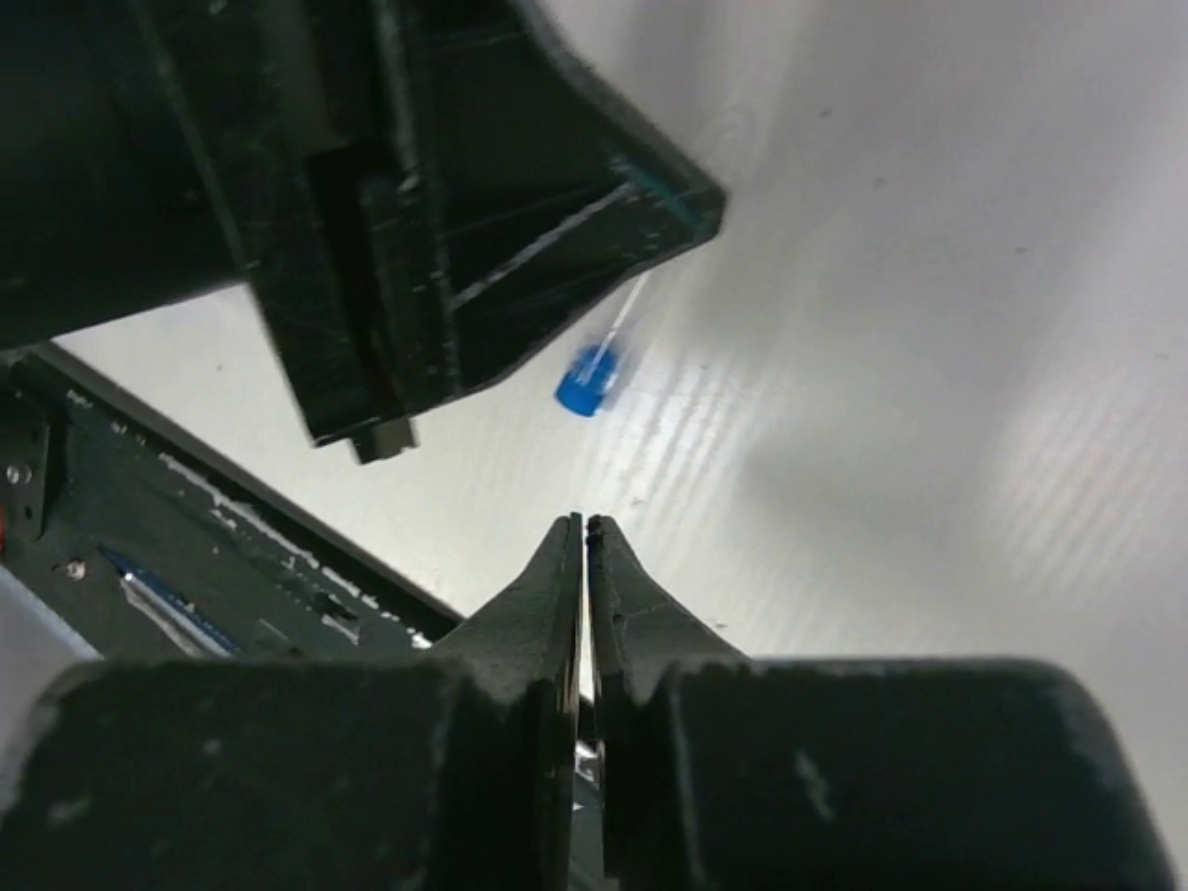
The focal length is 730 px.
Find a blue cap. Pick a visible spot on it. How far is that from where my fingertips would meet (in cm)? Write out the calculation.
Where the fingertips would meet: at (584, 529), depth ≈ 14.9 cm
Blue cap: at (587, 381), depth ≈ 19.7 cm
Ahead = object depth - fingertip depth = 19.7 - 14.9 = 4.8 cm
Right of the fingertips ≈ 0.0 cm
Down from the fingertips ≈ -3.5 cm
Distance = √(ahead² + right² + down²) = √(4.8² + 0.0² + (-3.5)²) = 5.9 cm
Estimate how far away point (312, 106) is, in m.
0.082
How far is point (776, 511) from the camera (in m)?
0.184
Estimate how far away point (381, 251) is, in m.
0.099
